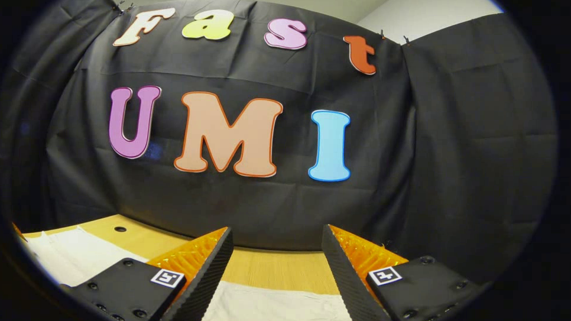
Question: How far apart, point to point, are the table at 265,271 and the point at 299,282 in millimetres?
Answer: Estimated: 114 mm.

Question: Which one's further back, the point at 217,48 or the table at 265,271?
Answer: Probably the point at 217,48.

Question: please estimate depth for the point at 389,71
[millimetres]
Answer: Around 784 mm.

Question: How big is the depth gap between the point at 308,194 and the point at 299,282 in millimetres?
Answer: 194 mm, approximately.

